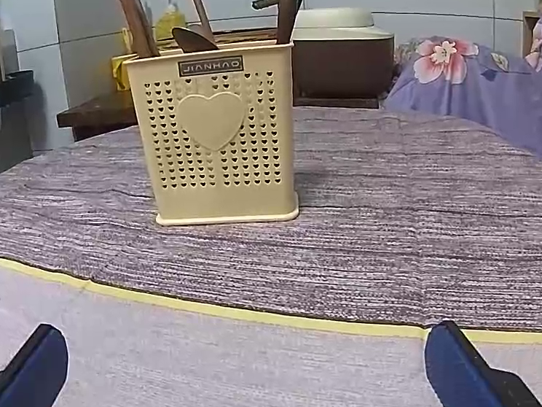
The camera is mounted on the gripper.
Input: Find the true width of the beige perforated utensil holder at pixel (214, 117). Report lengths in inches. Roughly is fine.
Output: 5 in
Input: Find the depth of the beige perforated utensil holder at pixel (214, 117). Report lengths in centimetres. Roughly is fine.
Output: 37 cm
